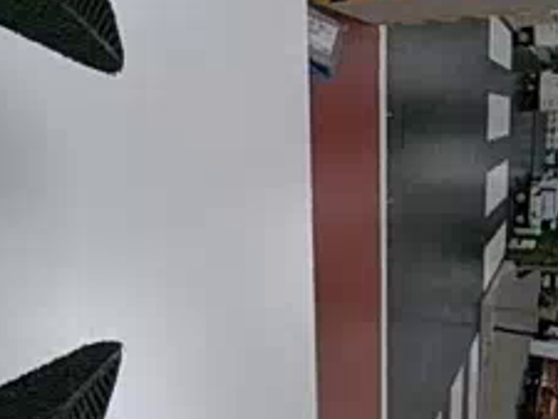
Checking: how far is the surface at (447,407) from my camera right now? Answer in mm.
5028
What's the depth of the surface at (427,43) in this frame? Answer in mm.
3892
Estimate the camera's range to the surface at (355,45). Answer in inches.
107.3
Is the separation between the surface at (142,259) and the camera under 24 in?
Yes.
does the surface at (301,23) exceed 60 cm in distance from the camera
No.
